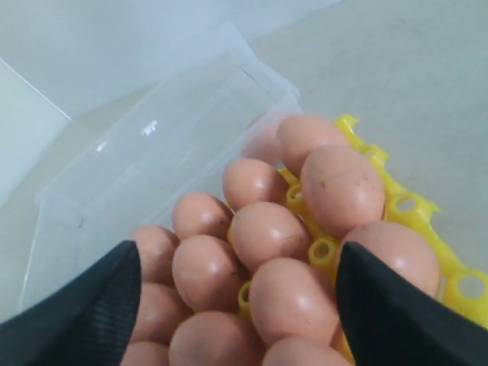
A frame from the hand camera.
Taking the point where the gripper's fingers meet when closed as the origin, give the x, y, z location of the eggs in m along the camera axes, x right, y down, z forward. -> 0.012, 0.005, 0.090
